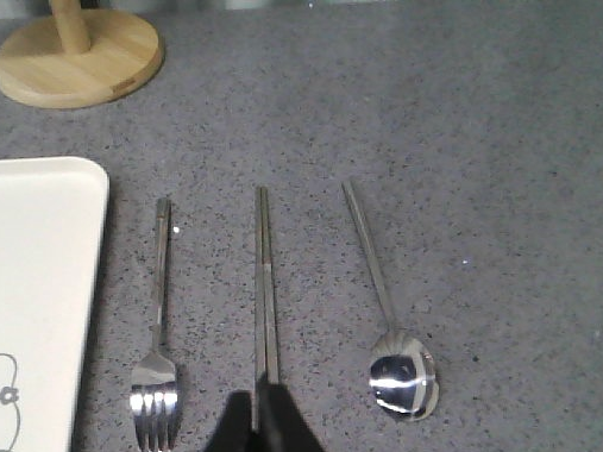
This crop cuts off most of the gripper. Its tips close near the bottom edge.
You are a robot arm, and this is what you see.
Looking at this frame, how far are the fingertips from the fork handle at column 163, row 205?
1: 12.9 centimeters
2: 30.9 centimeters
3: 20.0 centimeters
4: 8.4 centimeters
2
Determine if the end effector, advanced 60 centimeters along its pointing direction, would still be short of the spoon handle at column 353, row 202.
1: Yes
2: No
2
Gripper pointing at the spoon handle at column 353, row 202 with under 4 centimeters of offset from its axis?
1: No
2: Yes
1
